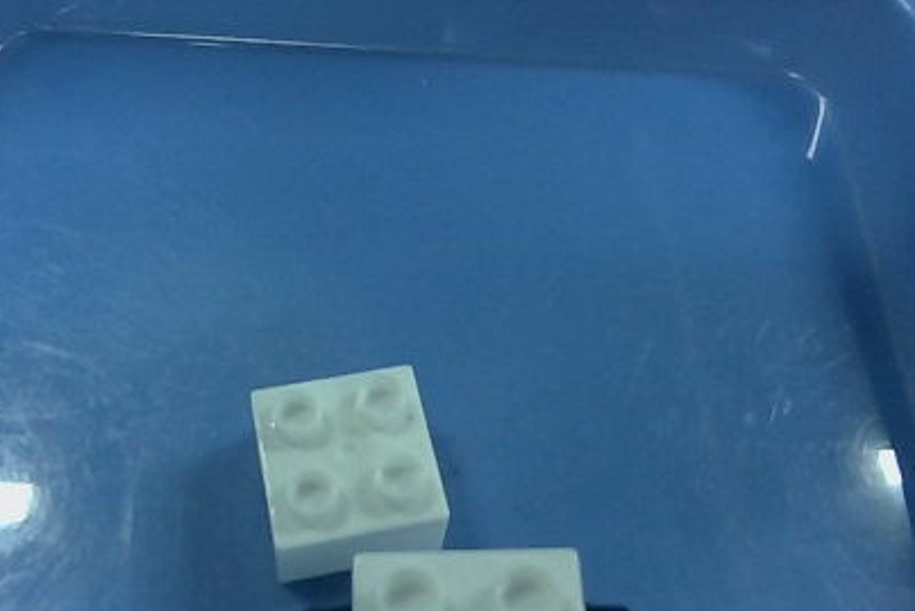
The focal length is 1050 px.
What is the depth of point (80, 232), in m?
0.243
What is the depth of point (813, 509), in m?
0.217
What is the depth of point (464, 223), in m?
0.252
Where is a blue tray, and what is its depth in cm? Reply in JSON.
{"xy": [680, 201], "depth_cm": 26.0}
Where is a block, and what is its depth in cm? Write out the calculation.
Position in the image: (350, 473)
Endpoints: (265, 486), (435, 458)
Span in the image = √((435 - 265)² + (486 - 458)²) = 172 px
Actual span ≈ 3.2 cm
Distance = focal length · actual span / span in the image = 1050 · 3.2 / 172 = 19.5 cm
